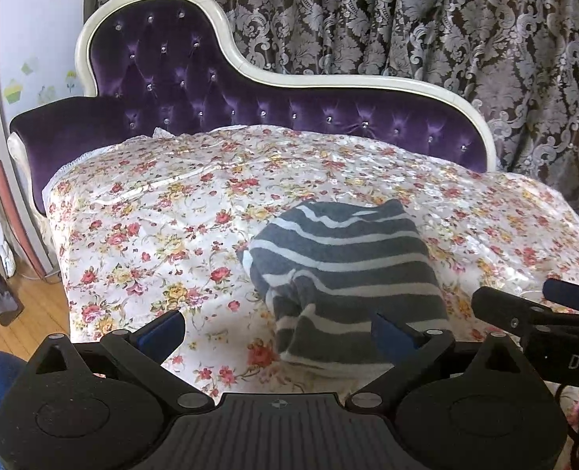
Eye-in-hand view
Relative to the camera, the floral bedspread near (172, 228) sits at a depth of 39 centimetres.
Measured from the camera, the closer of the spot at (141, 253) and the purple tufted chaise near (187, 90) is the spot at (141, 253).
Seen from the camera, the spot at (215, 31) lies at a depth of 70 centimetres.
The spot at (391, 126) sits deeper in the scene than the spot at (415, 322), by 48 centimetres.
Looking at the spot at (395, 30) and the spot at (183, 110), what sits nearer the lens is the spot at (395, 30).
The spot at (363, 241) sits 30 centimetres from the camera.
